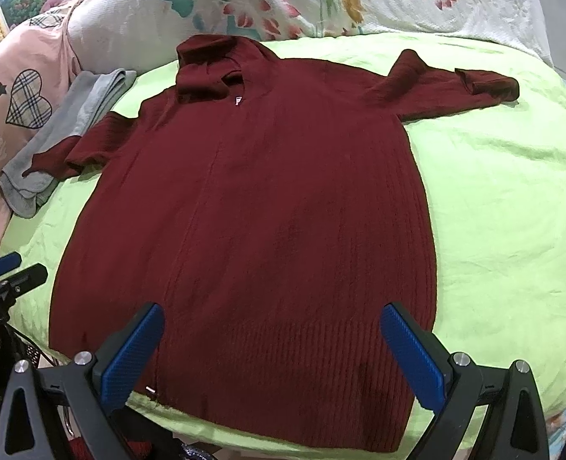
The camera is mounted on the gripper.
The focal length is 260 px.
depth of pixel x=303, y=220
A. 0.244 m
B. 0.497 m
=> A.
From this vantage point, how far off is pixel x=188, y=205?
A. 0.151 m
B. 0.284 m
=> B.
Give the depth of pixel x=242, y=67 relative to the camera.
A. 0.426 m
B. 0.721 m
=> A.
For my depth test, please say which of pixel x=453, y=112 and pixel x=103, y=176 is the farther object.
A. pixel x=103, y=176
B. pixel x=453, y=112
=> A.
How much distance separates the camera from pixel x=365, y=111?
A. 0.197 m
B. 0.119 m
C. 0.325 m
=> C.
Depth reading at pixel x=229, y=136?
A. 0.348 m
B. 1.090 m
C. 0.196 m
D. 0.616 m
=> A.
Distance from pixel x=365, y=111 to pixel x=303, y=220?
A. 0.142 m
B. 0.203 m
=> B.
